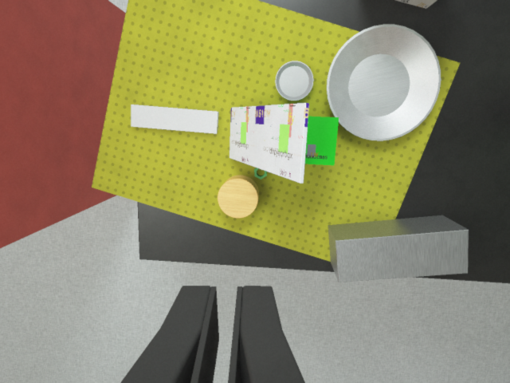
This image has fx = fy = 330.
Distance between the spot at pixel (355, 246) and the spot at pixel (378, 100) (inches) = 8.6 inches
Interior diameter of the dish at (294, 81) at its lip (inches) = 2.1 inches
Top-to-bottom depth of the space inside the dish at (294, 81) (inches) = 0.3 inches
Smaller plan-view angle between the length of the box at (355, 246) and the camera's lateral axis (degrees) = 6°
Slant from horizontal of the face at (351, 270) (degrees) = 0°
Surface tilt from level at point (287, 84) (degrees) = 0°
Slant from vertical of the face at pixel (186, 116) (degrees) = 90°
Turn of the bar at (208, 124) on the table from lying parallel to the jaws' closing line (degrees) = 5°
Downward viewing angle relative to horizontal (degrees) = 78°
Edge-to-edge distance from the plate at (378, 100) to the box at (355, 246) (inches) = 5.1 inches
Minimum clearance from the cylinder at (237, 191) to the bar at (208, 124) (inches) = 2.8 inches
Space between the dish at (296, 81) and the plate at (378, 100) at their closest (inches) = 0.9 inches
